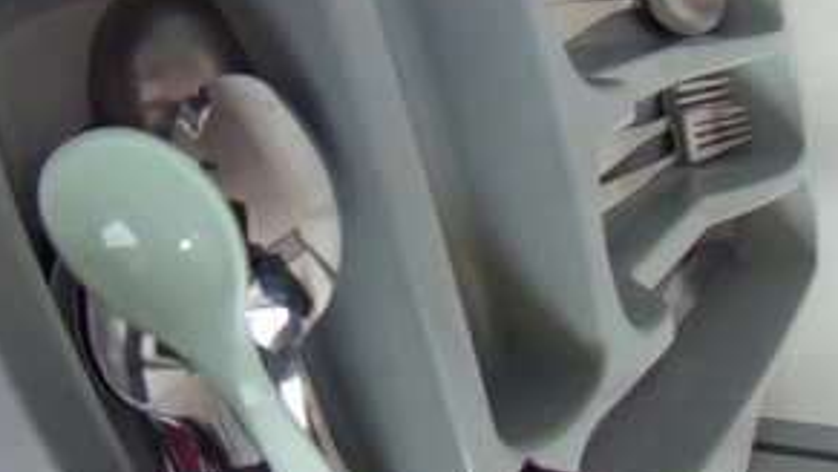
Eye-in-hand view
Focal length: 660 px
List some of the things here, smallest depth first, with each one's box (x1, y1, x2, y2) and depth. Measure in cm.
1. metal fork: [662, 72, 737, 115]; 26.8 cm
2. metal fork: [599, 104, 749, 184]; 27.4 cm
3. metal fork: [599, 106, 752, 210]; 27.8 cm

